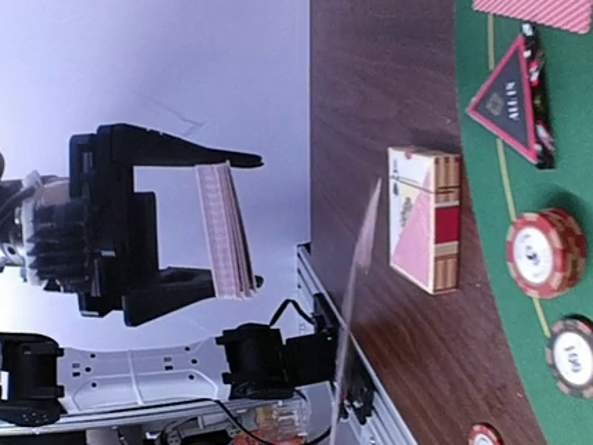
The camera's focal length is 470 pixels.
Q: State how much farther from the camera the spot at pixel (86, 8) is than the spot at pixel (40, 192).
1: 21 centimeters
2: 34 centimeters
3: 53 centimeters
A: 2
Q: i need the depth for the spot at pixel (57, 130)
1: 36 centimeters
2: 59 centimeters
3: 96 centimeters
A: 2
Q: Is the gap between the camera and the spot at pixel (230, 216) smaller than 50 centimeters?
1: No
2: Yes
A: 2
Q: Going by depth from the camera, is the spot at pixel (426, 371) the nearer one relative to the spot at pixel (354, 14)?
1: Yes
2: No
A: 1
